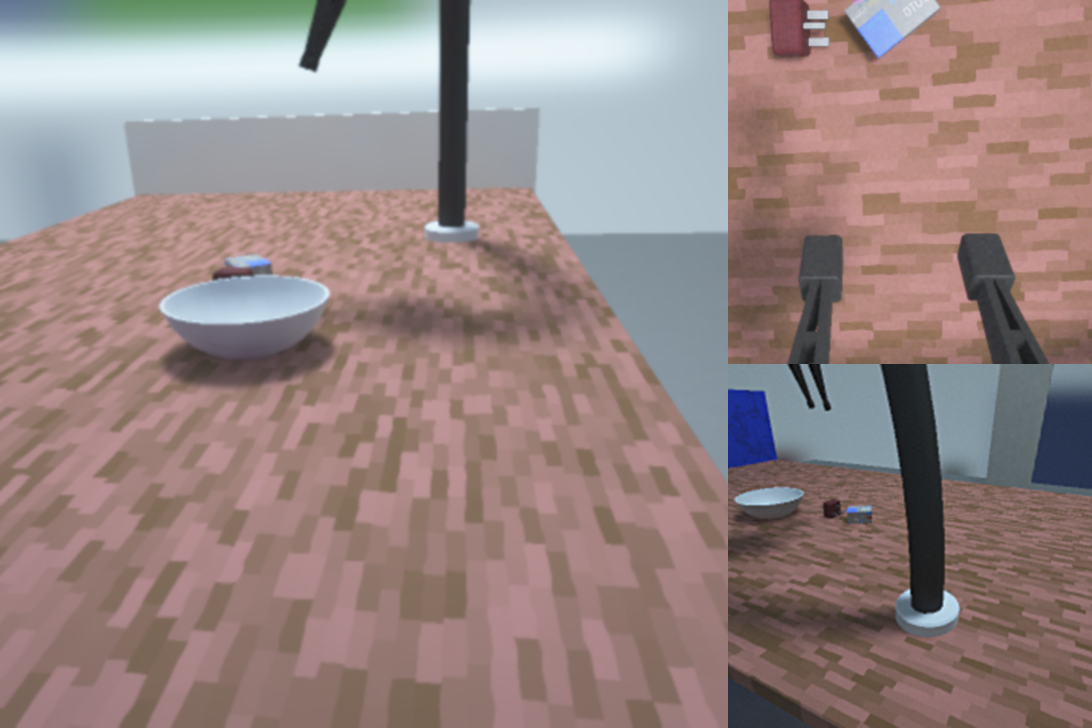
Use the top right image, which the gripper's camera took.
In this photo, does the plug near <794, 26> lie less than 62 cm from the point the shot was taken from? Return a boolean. True
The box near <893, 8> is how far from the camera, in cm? Approximately 30.3 cm
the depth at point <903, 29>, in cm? Approximately 30.7 cm
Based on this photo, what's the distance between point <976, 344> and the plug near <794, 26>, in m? Approximately 0.363 m
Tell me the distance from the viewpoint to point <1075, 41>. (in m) Approximately 0.351 m
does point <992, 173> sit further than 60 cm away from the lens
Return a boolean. False
